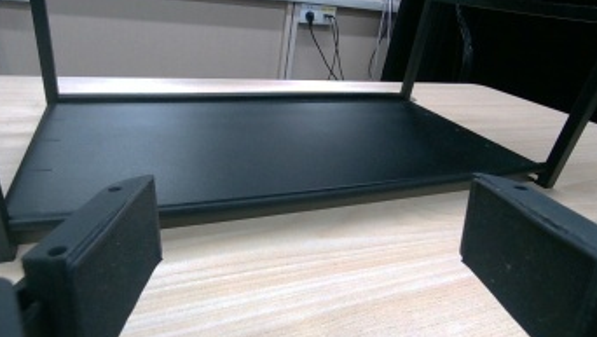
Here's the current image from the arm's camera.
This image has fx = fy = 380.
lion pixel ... Not in frame
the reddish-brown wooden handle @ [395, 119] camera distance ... No reddish-brown wooden handle in this image
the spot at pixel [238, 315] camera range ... 0.176 meters
